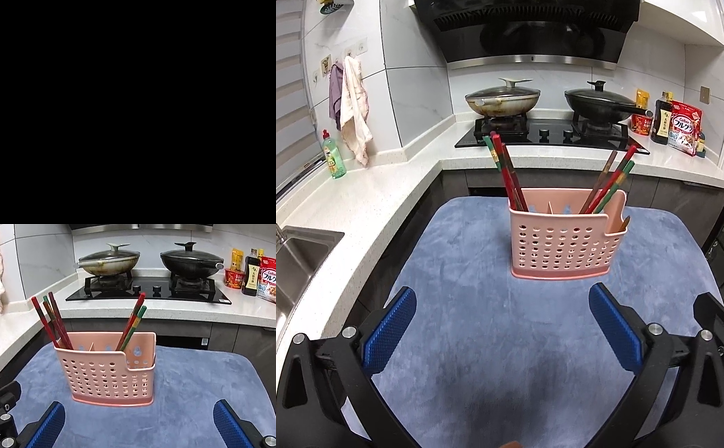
Query: Give me the depth of the spot at x=238, y=266.
Result: 1015 mm
Query: camera to the spot at x=92, y=325 distance pls
Result: 757 mm
Query: Check which of the spot at x=189, y=285 and the holder at x=109, y=372 is farther from the camera.
Result: the spot at x=189, y=285
Query: Can you estimate how far the spot at x=253, y=300 is from the holder at x=109, y=372?
Result: 846 mm
Query: How much more remote from the camera is the spot at x=147, y=224 than the spot at x=94, y=322?
Result: 215 mm
